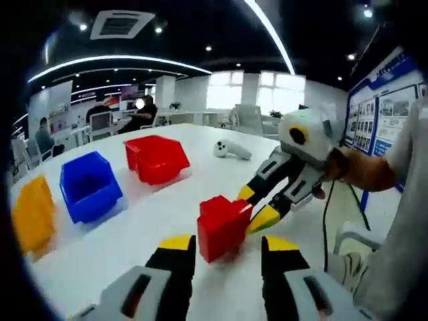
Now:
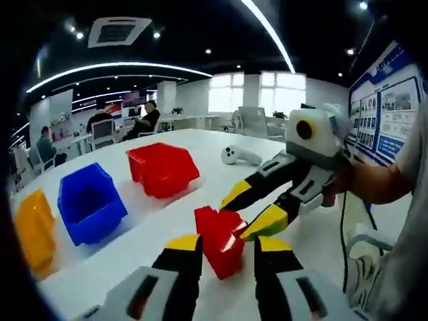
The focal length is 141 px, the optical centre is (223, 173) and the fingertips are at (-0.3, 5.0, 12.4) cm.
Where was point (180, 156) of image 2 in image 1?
[173, 148]
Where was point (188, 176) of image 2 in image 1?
[179, 165]
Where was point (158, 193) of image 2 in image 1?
[151, 180]
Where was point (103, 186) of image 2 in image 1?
[102, 171]
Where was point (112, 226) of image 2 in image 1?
[108, 206]
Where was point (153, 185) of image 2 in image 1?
[147, 173]
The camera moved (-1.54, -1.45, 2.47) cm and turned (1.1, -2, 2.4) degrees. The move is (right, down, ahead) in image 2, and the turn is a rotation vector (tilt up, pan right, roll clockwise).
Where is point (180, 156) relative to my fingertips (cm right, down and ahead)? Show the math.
Match in image 1: (173, 148)
Lens distortion: small
Corrected for the turn = (173, 148) rotated by (-1.1, 2, -2.4) degrees = (178, 153)
Shift in y = 153 - 156 = -3 px, too small to triangulate
Depth by eye ≈ 31.8 cm
Right of the camera ≈ -10.1 cm
Down from the camera ≈ -3.8 cm
Offset = (right, down, depth) - fingertips = (-10.1, -3.8, 31.8) - (-0.3, 5.0, 12.4) = (-9.8, -8.8, 19.4) cm
Between the fingers? no
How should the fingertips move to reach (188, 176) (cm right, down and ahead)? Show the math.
Match in image 1: (179, 165)
Lens distortion: small
Corrected for the turn = (179, 165) rotated by (-1.1, 2, -2.4) degrees = (184, 170)
Shift in y = 170 - 176 = -6 px, too small to triangulate
Depth by eye ≈ 29.2 cm
Right of the camera ≈ -7.5 cm
Down from the camera ≈ 0.7 cm
Offset = (right, down, depth) - fingertips = (-7.5, 0.7, 29.2) - (-0.3, 5.0, 12.4) = (-7.2, -4.3, 16.8) cm
Between the fingers? no
